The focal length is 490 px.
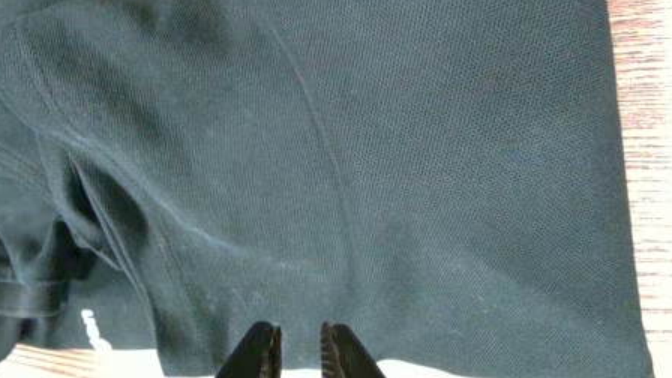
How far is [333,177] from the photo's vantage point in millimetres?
163

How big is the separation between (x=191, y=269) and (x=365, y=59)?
0.111 m

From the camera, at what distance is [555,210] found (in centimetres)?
15.0

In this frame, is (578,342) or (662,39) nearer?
(662,39)

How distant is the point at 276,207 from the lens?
0.562 feet

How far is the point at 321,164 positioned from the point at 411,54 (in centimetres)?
4.6

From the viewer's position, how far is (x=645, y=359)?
16.0 cm

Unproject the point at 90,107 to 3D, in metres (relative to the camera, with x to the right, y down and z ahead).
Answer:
(-0.086, -0.029, 0.162)

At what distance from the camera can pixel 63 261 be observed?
21.3cm

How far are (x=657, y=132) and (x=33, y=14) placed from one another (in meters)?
0.204

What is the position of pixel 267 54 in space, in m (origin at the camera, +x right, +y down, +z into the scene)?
(-0.022, -0.044, 0.154)

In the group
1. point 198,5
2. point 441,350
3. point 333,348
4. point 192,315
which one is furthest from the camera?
point 192,315

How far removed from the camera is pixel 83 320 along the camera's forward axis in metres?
0.248

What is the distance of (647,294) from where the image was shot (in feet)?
0.548

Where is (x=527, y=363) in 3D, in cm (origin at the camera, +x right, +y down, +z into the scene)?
(6.5, 5.9, 17.3)

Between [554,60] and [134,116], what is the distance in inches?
5.28

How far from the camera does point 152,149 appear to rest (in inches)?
6.63

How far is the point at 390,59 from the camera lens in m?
0.143

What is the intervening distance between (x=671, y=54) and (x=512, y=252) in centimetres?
7.1

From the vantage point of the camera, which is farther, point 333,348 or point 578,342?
point 578,342

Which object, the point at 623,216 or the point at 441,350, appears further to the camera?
the point at 441,350

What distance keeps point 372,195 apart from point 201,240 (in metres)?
0.071

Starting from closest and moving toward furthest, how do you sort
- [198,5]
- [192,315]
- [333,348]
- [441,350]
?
1. [333,348]
2. [198,5]
3. [441,350]
4. [192,315]
